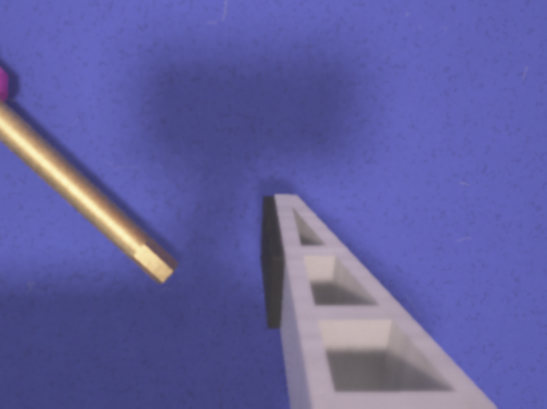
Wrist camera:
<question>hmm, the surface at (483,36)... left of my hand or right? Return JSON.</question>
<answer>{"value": "right"}</answer>
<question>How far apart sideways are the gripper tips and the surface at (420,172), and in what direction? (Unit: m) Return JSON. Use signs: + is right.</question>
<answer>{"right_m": 0.083}</answer>
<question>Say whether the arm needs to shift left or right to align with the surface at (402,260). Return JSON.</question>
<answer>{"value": "right"}</answer>
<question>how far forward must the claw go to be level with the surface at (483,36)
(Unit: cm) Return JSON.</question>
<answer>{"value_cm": 4.9}</answer>
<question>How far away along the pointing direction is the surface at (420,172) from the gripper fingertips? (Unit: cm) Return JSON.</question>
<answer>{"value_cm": 3.4}</answer>
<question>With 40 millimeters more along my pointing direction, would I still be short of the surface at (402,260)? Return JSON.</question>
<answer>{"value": false}</answer>
